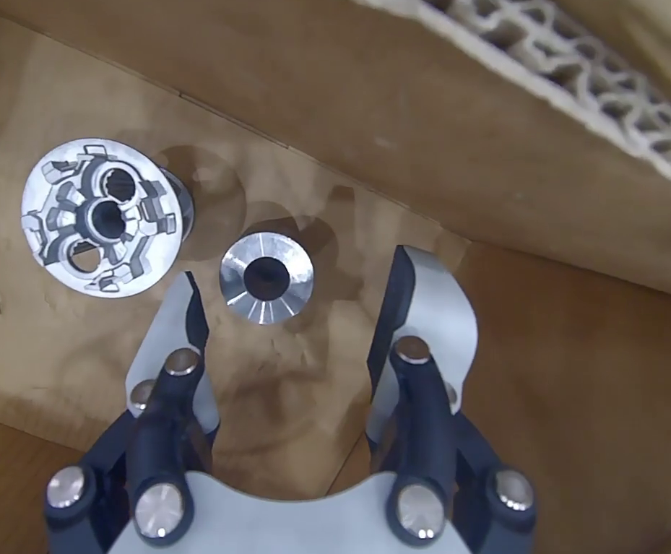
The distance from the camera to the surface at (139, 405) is 8.0 centimetres.
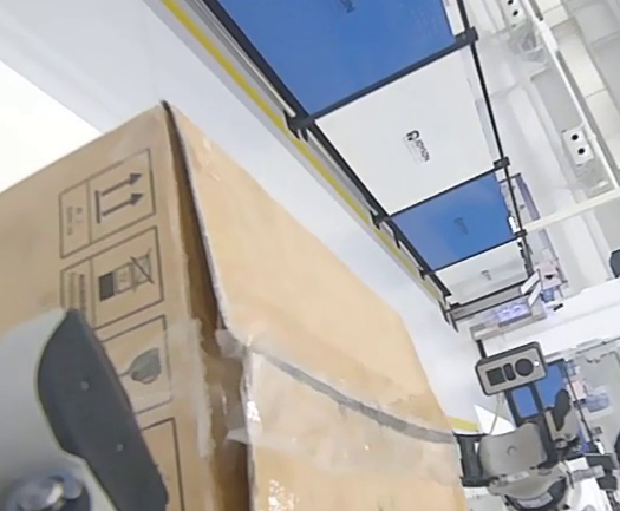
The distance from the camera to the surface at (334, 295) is 35.1 centimetres.
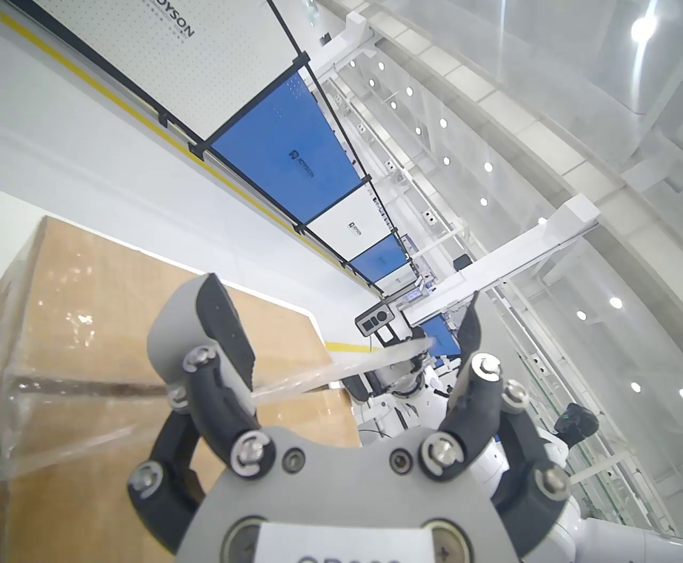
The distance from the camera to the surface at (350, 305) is 347.7 centimetres.
